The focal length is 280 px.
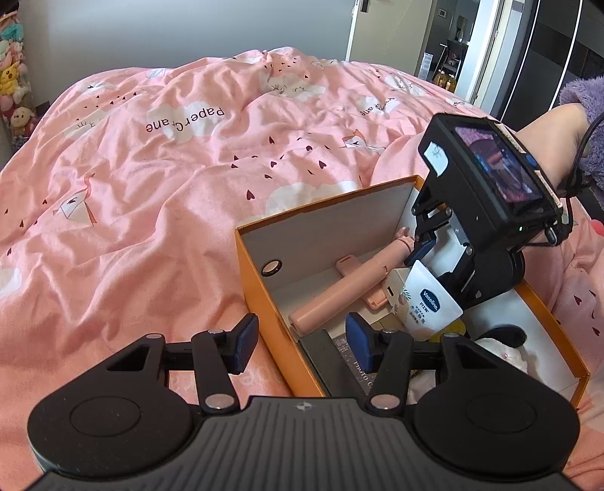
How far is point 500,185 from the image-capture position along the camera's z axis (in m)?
0.122

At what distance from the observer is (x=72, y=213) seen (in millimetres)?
305

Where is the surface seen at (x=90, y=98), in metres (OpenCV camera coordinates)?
(-0.659, -0.476, 0.587)

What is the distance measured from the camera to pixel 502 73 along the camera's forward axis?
132.6cm

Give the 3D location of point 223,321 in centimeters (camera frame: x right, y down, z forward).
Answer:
(-8.1, 7.0, 27.4)

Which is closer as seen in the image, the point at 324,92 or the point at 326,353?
the point at 326,353

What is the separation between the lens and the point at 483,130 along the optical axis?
147 mm

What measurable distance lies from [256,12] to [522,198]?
2041mm

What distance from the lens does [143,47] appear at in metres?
1.233

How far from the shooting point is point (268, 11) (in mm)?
1376

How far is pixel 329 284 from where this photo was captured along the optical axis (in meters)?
0.323

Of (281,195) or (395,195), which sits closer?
(395,195)

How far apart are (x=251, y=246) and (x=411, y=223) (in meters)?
0.203

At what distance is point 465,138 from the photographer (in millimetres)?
139

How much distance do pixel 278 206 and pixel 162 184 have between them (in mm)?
182

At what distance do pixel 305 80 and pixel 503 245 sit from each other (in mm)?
824

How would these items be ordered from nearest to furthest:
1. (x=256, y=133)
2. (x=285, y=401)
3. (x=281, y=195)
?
(x=285, y=401) → (x=281, y=195) → (x=256, y=133)
